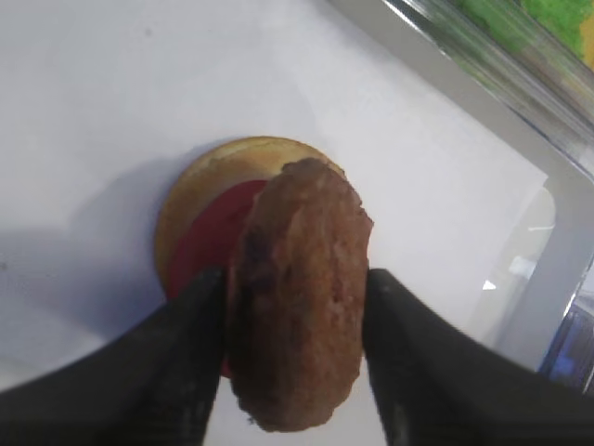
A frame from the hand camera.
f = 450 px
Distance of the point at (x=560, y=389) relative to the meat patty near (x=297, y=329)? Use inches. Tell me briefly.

~2.1 in

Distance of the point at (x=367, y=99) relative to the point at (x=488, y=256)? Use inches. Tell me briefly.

~4.6 in

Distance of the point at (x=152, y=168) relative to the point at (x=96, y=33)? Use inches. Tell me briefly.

~2.2 in

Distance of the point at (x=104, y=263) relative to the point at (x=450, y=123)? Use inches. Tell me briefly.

~7.3 in

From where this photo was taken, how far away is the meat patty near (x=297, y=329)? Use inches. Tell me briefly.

Its depth is about 4.0 in.

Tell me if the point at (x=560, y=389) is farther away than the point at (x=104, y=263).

no

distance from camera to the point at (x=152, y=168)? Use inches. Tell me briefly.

7.6 in.

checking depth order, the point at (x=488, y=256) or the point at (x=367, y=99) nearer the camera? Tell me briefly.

Closer: the point at (x=367, y=99)

